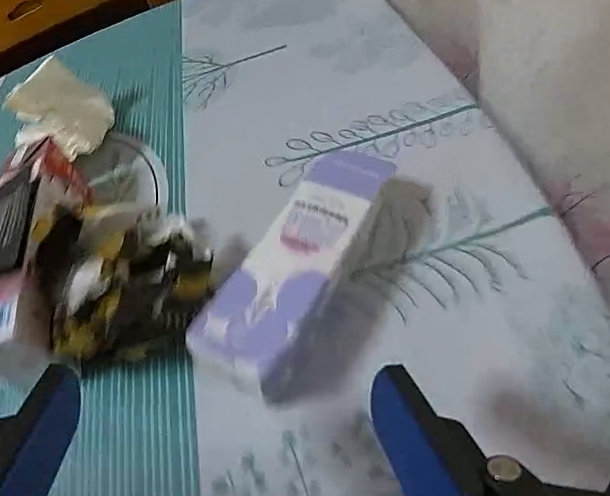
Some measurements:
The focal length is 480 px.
Prompt: In this picture, how far from the camera is the purple carton @ (x=302, y=268)?
Response: Roughly 179 millimetres from the viewpoint.

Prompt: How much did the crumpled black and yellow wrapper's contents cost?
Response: I can't tell the price of what was in the wrapper from a photo.

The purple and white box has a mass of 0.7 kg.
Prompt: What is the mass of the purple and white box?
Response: 0.7 kg

Prompt: For this image, determine the depth of the point at (x=520, y=323).
Response: About 184 millimetres from the camera.

Prompt: Length of the straight line joining the purple carton @ (x=302, y=268) and the point at (x=427, y=279)?
Response: I get 61 millimetres.

Prompt: Estimate depth: the point at (x=12, y=455).
Response: It's about 70 millimetres away.

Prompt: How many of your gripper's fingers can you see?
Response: I can see two of my gripper's fingers.

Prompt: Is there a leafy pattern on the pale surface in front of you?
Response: Yes, the pale surface has a pattern of leafy sprigs.

